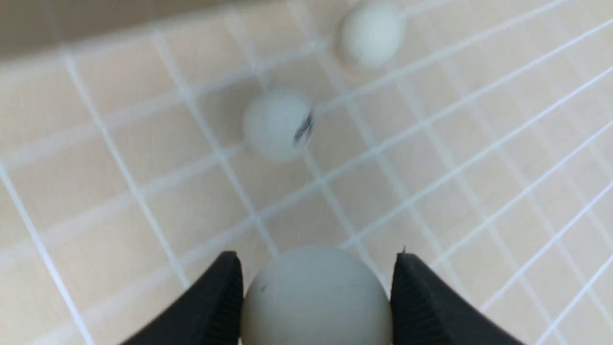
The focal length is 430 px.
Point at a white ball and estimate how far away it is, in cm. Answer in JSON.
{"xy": [316, 298], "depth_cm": 10.5}
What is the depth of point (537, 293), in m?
0.297
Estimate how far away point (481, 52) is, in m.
0.344
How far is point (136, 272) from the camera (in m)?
0.211
